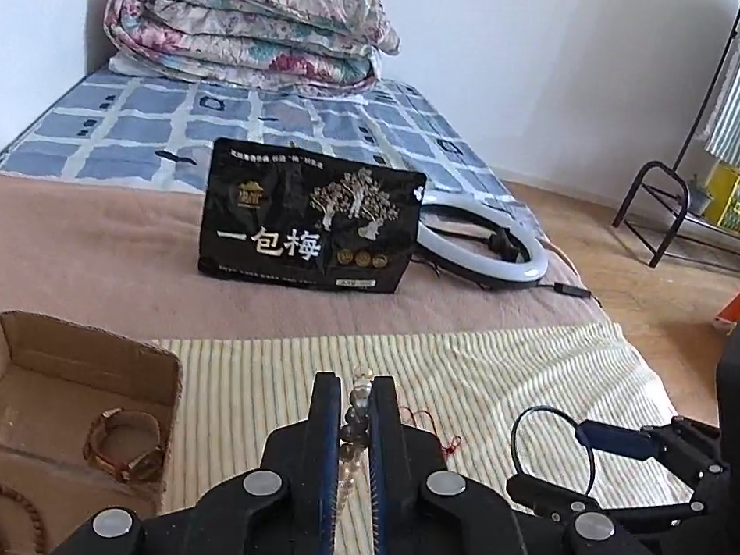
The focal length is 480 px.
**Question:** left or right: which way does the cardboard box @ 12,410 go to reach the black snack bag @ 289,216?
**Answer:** right

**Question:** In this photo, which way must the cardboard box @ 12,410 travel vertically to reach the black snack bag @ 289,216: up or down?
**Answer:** up

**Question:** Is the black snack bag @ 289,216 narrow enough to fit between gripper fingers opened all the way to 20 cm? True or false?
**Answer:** true

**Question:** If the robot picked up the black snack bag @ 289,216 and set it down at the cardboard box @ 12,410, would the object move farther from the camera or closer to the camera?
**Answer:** closer

